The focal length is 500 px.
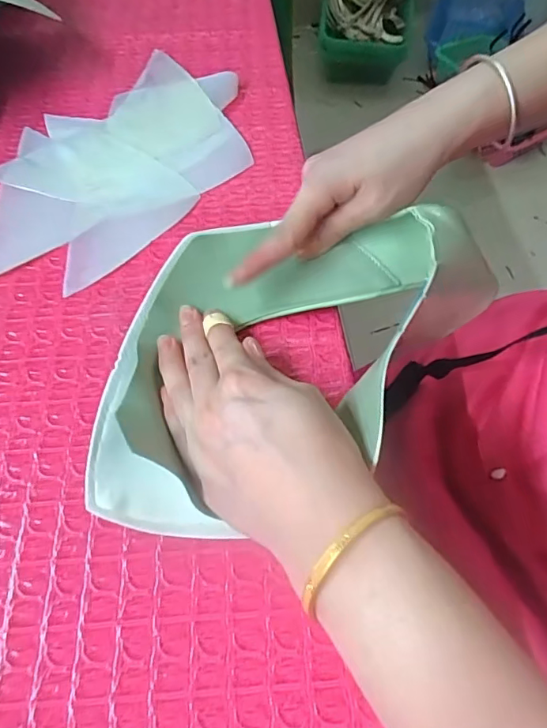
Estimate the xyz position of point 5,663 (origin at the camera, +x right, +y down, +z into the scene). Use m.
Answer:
(-0.114, 0.126, 0.217)

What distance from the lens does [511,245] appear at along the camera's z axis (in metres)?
1.344

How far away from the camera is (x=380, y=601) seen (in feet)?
0.568

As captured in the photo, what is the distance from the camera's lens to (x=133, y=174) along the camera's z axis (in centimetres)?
34.2

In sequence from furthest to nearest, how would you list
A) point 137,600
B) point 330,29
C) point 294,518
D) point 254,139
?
point 330,29
point 254,139
point 137,600
point 294,518

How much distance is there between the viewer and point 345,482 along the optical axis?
195 mm

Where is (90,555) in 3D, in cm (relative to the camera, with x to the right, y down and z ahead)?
(-8.5, 8.8, 23.6)

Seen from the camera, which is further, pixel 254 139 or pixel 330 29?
pixel 330 29

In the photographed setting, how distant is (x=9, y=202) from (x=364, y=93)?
157.7cm

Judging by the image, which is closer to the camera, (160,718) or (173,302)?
(160,718)

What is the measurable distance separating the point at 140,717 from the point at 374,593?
0.115 meters

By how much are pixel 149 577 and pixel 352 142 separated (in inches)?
9.74

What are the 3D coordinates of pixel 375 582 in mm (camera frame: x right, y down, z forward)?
(34, 74, 176)

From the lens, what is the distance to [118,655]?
0.219 meters

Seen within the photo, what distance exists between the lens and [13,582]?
23.0 cm

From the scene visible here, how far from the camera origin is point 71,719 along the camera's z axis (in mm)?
209

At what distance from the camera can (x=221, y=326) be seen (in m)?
0.269

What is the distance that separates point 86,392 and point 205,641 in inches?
5.34

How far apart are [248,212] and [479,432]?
0.244 metres

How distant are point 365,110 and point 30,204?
1.604 meters

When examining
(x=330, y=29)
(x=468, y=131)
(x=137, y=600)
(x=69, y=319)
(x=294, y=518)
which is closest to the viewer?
(x=294, y=518)

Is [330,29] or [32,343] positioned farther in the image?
[330,29]

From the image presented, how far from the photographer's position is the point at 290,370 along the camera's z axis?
27.8cm
